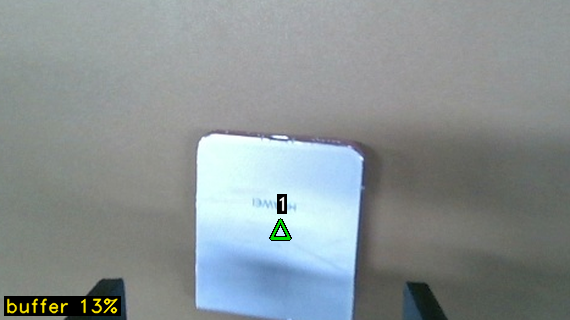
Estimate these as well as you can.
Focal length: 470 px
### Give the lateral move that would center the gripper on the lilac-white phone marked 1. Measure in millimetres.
Right by 3 mm.

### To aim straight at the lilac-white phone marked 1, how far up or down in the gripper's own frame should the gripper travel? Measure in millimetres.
Up by 7 mm.

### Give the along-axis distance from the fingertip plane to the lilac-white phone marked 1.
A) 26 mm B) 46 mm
B

